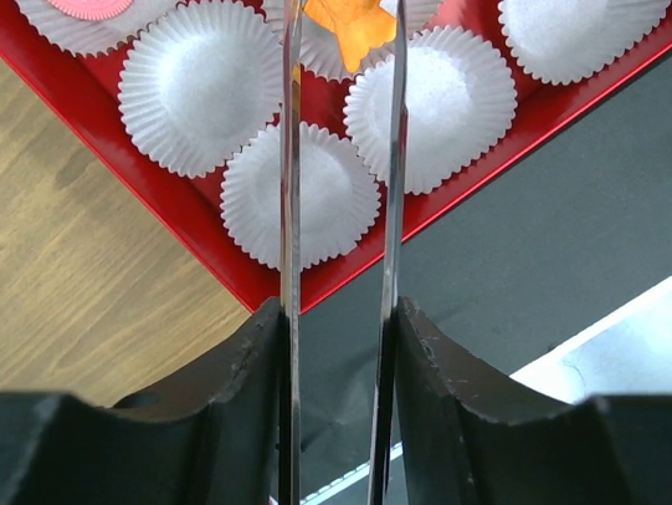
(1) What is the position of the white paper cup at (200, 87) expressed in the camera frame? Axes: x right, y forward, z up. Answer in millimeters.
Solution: [-69, 232, 78]
